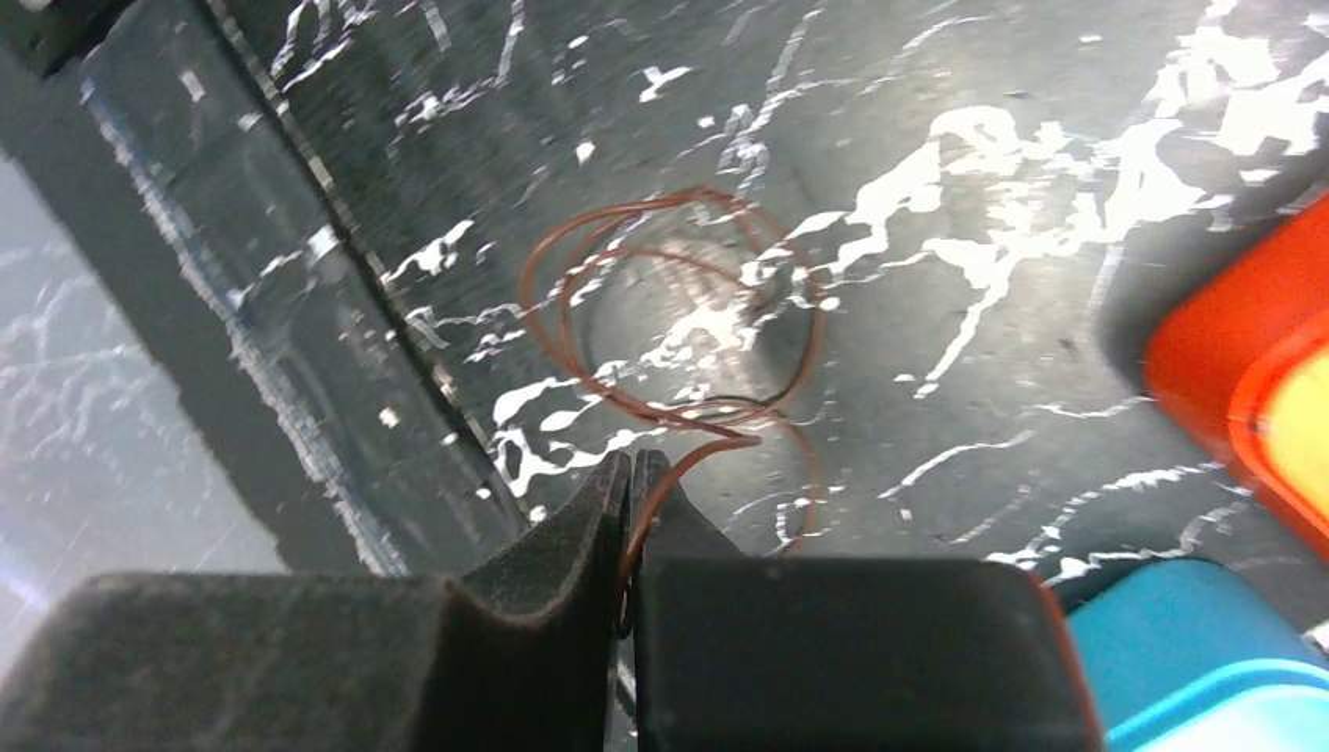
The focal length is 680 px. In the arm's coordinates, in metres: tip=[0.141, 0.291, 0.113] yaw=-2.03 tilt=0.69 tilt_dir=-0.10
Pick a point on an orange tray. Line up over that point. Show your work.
Orange tray: pixel (1243, 336)
Spot straight below the gripper: (715, 368)
Gap right in the picture ≈ 0.140 m
Gap up in the picture ≈ 0.024 m
Picture right, in the arm's axes = (cos(yaw), sin(yaw)) = (cos(-2.03), sin(-2.03)) = (-0.443, -0.896)
Picture up, in the arm's axes = (-sin(yaw), cos(yaw)) = (0.896, -0.443)
Move = gap right × picture right + gap up × picture up = 0.140 × (-0.443, -0.896) + 0.024 × (0.896, -0.443) = (-0.041, -0.136) m
New position = tip + move = (0.141, 0.291) + (-0.041, -0.136) = (0.100, 0.155) m
Length of the move = √((-0.041)² + (-0.136)²) = 0.142 m
Lined up already (within 0.02 m)? 0.142 ≥ 0.02, so no
